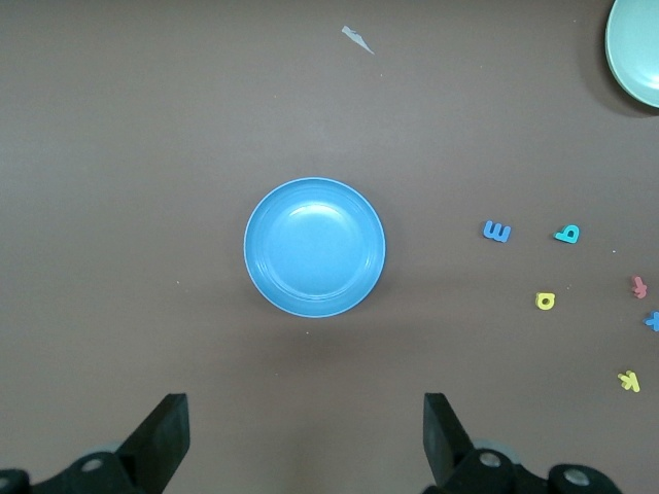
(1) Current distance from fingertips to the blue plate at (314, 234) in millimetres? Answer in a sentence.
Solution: Distance from the claw tips to the blue plate at (314, 234) is estimated at 417 millimeters.
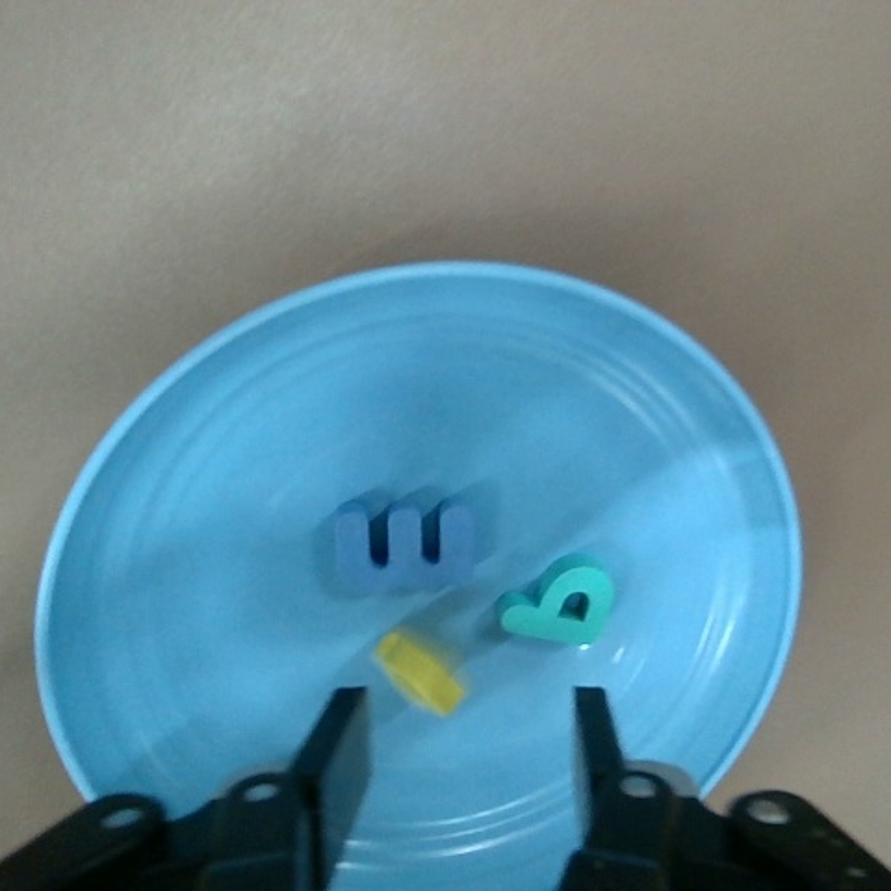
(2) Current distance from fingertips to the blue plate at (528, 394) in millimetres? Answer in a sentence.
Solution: Distance from the claw tips to the blue plate is estimated at 83 millimeters.
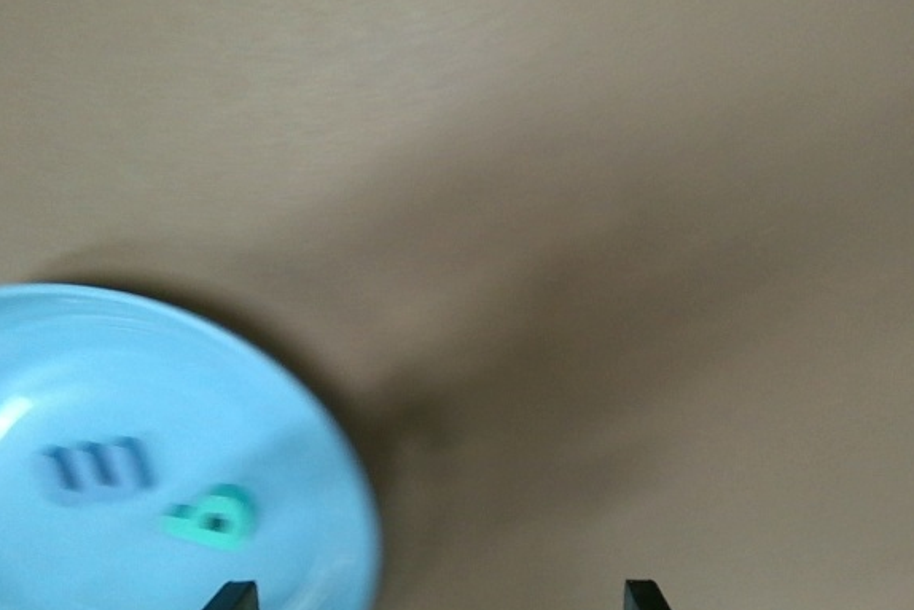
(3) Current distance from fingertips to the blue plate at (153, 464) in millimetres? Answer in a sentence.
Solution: Distance from the claw tips to the blue plate is estimated at 140 millimeters.
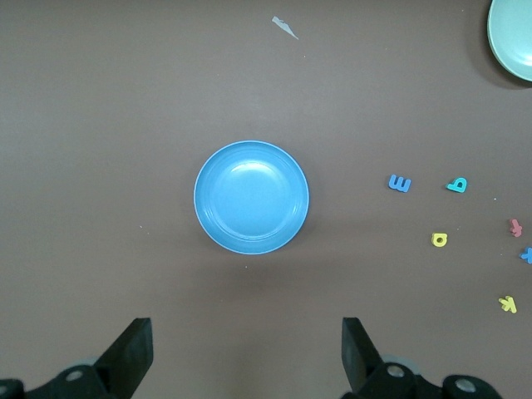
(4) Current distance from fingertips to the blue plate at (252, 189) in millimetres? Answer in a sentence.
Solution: Distance from the claw tips to the blue plate at (252, 189) is estimated at 414 millimeters.
